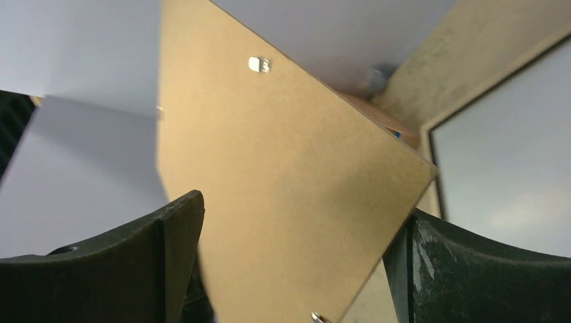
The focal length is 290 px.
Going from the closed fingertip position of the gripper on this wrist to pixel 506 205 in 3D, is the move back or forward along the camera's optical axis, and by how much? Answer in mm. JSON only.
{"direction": "forward", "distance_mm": 227}

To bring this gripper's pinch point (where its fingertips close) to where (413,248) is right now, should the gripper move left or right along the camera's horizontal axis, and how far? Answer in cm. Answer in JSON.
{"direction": "right", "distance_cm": 4.4}

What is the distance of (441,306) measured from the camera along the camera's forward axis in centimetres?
8.3

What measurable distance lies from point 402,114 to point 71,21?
0.779 metres

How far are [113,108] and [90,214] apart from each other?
1.118 feet

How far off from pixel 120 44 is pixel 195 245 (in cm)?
76.1

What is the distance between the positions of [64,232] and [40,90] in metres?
0.445

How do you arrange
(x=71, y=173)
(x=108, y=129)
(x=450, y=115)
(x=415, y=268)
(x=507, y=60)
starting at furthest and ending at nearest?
(x=108, y=129) → (x=71, y=173) → (x=450, y=115) → (x=507, y=60) → (x=415, y=268)

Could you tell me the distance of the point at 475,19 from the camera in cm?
48.6

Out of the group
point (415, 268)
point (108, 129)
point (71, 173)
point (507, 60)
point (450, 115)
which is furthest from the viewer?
point (108, 129)

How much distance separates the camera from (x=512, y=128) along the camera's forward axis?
388 millimetres

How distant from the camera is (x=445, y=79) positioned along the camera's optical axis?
20.88 inches

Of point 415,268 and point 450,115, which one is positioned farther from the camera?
point 450,115

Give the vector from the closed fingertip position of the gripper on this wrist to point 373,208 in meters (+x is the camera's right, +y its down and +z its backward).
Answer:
(0.033, 0.001, 0.038)

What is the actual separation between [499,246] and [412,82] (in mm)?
618

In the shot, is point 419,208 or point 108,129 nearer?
point 419,208

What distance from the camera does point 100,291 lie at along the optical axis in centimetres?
6.8

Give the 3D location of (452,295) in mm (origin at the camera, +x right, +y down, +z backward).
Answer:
(43, 34, -77)

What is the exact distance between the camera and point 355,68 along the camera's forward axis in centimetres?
74.7

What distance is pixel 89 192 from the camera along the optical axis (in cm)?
81.9

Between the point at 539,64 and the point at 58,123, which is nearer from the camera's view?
the point at 539,64

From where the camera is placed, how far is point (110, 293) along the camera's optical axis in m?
0.072

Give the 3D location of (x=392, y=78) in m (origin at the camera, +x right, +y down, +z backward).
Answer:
(0.247, -0.215, -0.711)

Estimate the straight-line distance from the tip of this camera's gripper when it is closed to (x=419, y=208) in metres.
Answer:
0.453

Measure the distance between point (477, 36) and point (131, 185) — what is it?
2.996 feet

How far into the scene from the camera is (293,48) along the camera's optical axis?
704mm

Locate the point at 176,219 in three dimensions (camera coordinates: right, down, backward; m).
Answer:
(-0.044, 0.020, -0.112)
